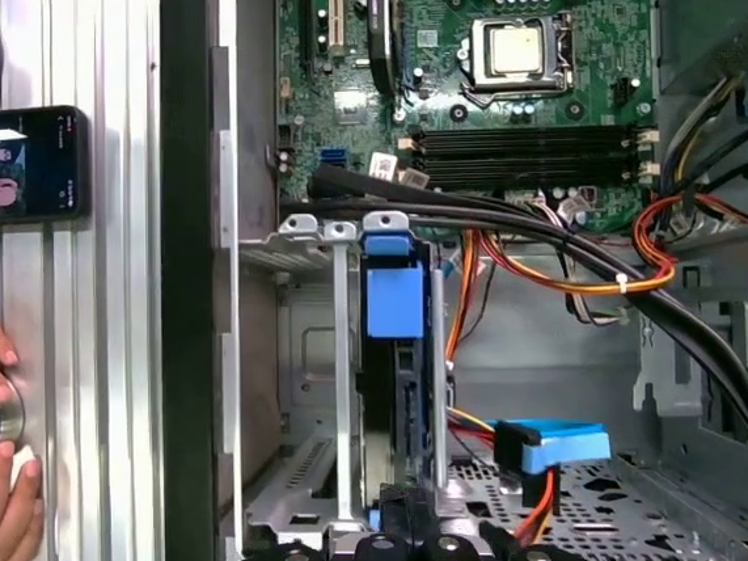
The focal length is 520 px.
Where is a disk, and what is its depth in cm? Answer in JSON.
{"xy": [394, 375], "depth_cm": 20.2}
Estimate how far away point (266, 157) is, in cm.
32.4
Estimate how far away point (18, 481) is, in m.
0.357
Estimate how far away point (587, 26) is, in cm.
33.3
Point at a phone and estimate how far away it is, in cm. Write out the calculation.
Location: (21, 163)
Edges: (18, 109), (24, 222)
Size in the image = sqrt((24 - 18)^2 + (222 - 109)^2) = 113 px
Physical size ≈ 8.0 cm
Depth = focal length * physical size / size in the image = 520 * 8.0 / 113 = 36.8 cm
